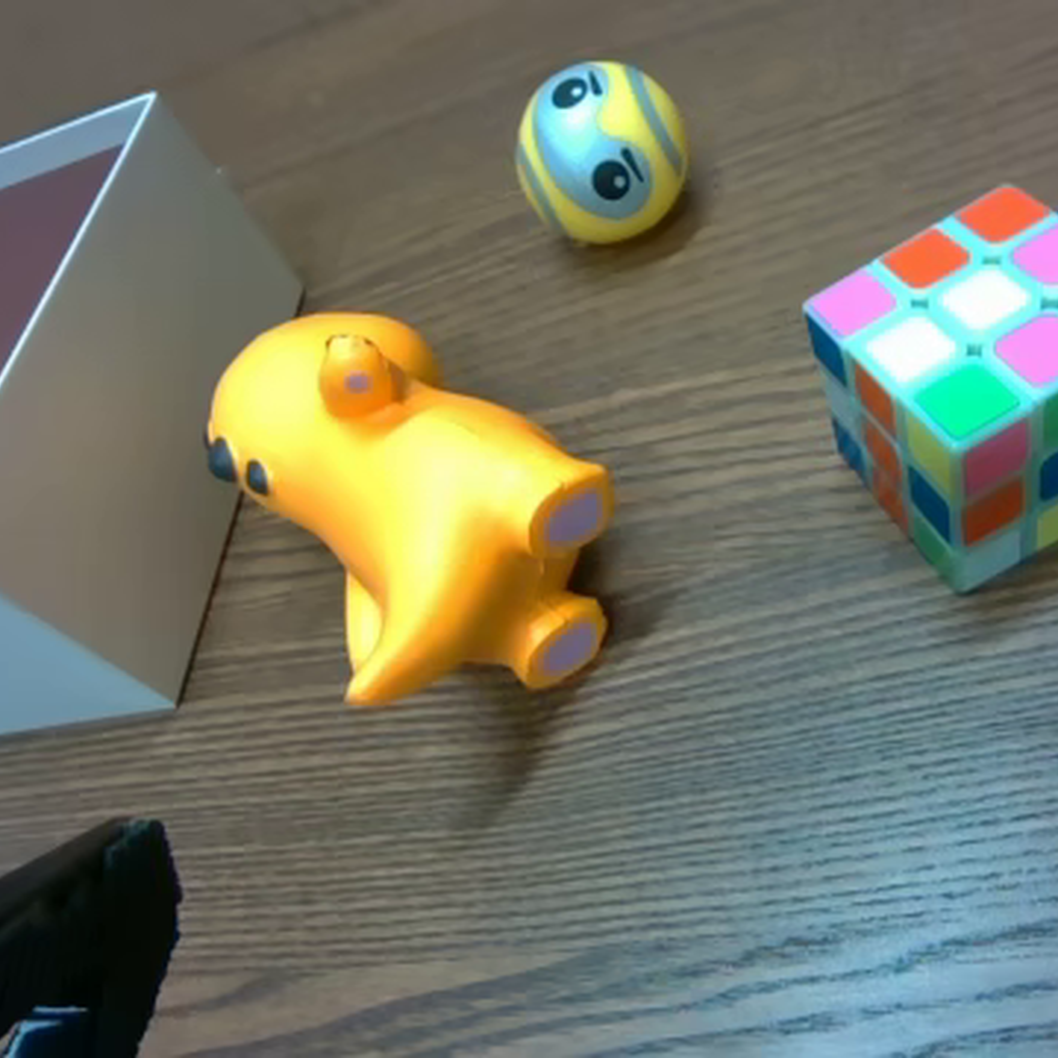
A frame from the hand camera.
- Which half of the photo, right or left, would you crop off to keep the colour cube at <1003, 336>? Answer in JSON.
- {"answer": "left"}
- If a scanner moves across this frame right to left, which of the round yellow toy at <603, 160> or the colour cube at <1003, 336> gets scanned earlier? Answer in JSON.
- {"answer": "the colour cube"}
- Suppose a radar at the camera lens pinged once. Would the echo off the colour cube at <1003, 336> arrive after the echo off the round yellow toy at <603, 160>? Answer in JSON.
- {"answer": "no"}
